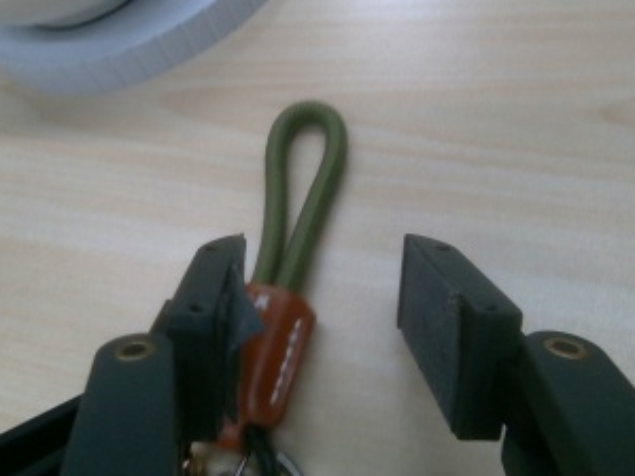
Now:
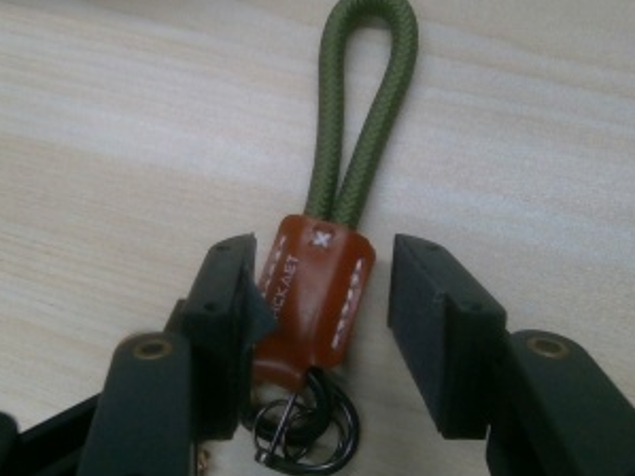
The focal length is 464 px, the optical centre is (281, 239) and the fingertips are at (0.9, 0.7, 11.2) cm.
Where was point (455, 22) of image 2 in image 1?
[379, 124]
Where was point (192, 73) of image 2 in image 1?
[161, 177]
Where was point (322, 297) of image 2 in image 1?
[265, 349]
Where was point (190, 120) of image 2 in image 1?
[157, 215]
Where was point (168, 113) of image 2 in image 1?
[140, 211]
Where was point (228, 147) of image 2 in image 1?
[189, 235]
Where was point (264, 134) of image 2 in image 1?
[220, 222]
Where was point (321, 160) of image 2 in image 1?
[267, 237]
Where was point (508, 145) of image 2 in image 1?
[434, 216]
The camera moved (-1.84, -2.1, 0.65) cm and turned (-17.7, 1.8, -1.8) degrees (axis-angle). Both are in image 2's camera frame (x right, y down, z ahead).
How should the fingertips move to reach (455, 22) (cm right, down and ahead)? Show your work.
In image 1: (379, 124)
Lens distortion: small
Corrected for the turn = (379, 124) rotated by (17.7, -1.8, 1.8) degrees = (383, -42)
Parallax in x = 383 - 455 = -72 px
Pixels from centre = 383 - 281 = 102 px
Depth = (focal length * move right - pixels from centre * move ahead) / parallax = (464 * (-1.84) - 102 * 0.65) / (-72) = (-853.76 - 66.3) / (-72) = -920.06 / (-72) = 12.8 cm
Right of the camera = (x - centre x) * depth / focal length = (455 - 281) * 12.8 / 464 = 4.8 cm
Down from the camera = (y - centre y) * depth / focal length = (22 - 239) * 12.8 / 464 = -6.0 cm
Offset = (right, down, depth) - fingertips = (4.8, -6.0, 12.8) - (0.9, 0.7, 11.2) = (3.9, -6.7, 1.6) cm
If I closed now, would that point be between the fingertips? no
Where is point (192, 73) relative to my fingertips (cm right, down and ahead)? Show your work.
In image 1: (161, 177)
Lens distortion: small
Corrected for the turn = (161, 177) rotated by (17.7, -1.8, 1.8) degrees = (137, 14)
Parallax in y = 14 - 73 = -59 px
Pixels from centre = 14 - 239 = -225 px
Depth = (focal length * move down - pixels from centre * move ahead) / parallax = (464 * (-2.1) - (-225) * 0.65) / (-59) = (-974.4 - (-146.25)) / (-59) = -828.15 / (-59) = 14.0 cm
Right of the camera = (x - centre x) * depth / focal length = (192 - 281) * 14.0 / 464 = -2.7 cm
Down from the camera = (y - centre y) * depth / focal length = (73 - 239) * 14.0 / 464 = -5.0 cm
Offset = (right, down, depth) - fingertips = (-2.7, -5.0, 14.0) - (0.9, 0.7, 11.2) = (-3.6, -5.7, 2.8) cm
If I closed now, would that point be between the fingertips? no
